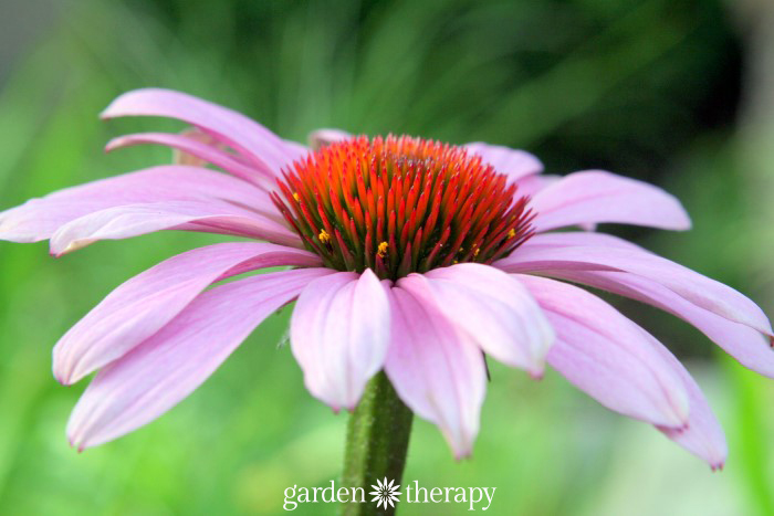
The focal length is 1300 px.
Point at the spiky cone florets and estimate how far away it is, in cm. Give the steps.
Pixel: (400, 207)
Edges: (272, 196), (533, 216)
Size in the image = √((533 − 272)² + (216 − 196)²) = 262 px
Physical size ≈ 3.7 cm
Distance = focal length × physical size ÷ size in the image = 1300 × 3.7 ÷ 262 = 18.4 cm
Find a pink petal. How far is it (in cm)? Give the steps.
Pixel: (639, 269)
Edges: (522, 246), (765, 315)
Size in the image = √((765 − 522)² + (315 − 246)²) = 253 px
Physical size ≈ 3.3 cm
Distance = focal length × physical size ÷ size in the image = 1300 × 3.3 ÷ 253 = 17.0 cm
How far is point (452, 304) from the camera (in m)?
0.148
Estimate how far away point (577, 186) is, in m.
0.212
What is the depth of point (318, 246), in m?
0.177
